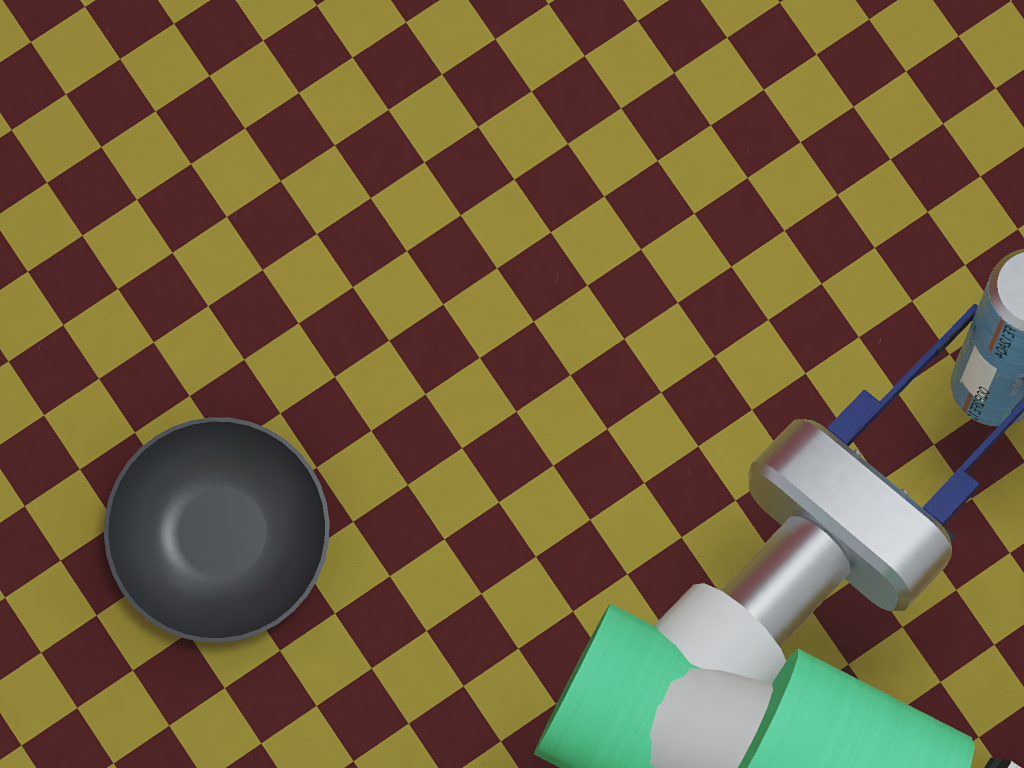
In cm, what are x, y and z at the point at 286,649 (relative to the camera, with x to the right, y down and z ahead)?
(-15.8, 18.6, 179.7)

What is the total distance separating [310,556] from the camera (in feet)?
5.85

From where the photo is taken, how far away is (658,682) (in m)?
1.33

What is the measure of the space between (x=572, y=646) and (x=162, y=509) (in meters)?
0.30

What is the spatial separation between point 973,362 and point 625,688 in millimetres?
299

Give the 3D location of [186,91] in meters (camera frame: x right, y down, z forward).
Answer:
(-0.234, -0.210, 1.842)

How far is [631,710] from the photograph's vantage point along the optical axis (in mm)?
1323

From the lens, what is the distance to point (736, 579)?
1.39m

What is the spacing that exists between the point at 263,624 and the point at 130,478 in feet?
0.45

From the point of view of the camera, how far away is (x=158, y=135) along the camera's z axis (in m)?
1.84

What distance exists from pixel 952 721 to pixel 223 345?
0.58 meters

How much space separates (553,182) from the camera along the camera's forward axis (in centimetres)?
183.6

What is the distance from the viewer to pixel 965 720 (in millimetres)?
1795

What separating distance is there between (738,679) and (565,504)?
0.50m

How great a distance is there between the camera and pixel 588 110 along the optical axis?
6.044 feet

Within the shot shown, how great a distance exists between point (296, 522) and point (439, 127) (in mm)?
302

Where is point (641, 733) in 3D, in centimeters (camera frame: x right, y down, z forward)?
(6.7, 18.0, 132.2)

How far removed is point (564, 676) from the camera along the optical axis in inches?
70.71
